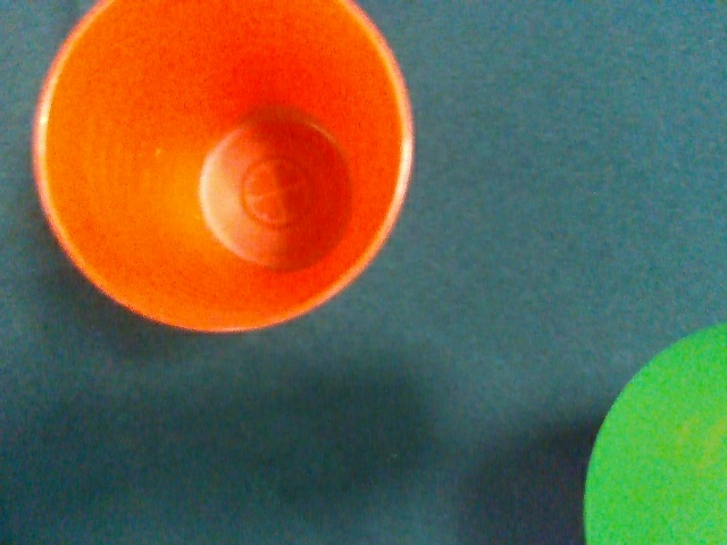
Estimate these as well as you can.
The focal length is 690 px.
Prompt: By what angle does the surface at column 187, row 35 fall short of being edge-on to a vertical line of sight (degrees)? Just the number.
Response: 8

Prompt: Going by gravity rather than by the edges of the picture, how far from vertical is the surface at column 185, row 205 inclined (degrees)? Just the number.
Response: 8

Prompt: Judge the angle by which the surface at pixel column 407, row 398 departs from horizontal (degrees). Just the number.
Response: 0

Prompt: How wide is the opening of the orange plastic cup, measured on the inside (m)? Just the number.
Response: 0.072

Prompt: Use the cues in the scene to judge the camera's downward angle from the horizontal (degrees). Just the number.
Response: 89

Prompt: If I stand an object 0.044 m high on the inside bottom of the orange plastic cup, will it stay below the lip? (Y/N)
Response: Y.

